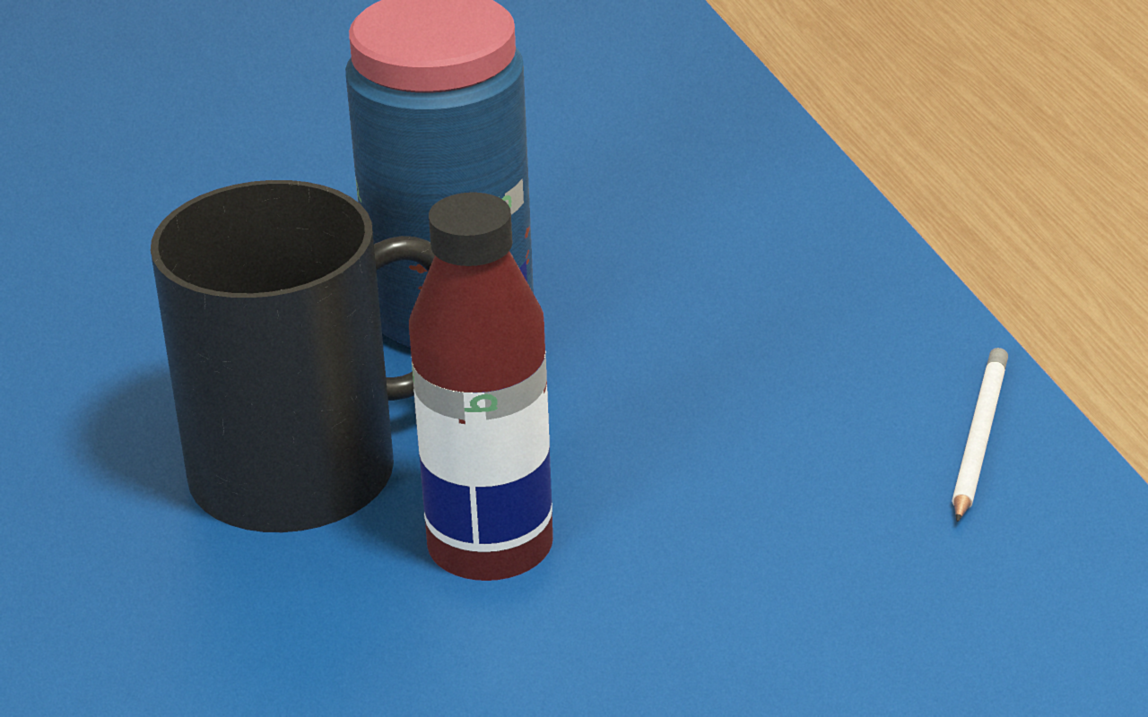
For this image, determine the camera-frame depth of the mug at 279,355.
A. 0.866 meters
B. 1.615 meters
A.
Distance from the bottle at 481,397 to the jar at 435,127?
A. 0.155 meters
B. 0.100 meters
A.
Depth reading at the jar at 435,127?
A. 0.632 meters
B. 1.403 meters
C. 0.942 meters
C.
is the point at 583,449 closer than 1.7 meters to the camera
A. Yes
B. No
A.
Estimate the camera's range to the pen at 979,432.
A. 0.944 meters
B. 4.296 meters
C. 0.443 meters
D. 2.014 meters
A.
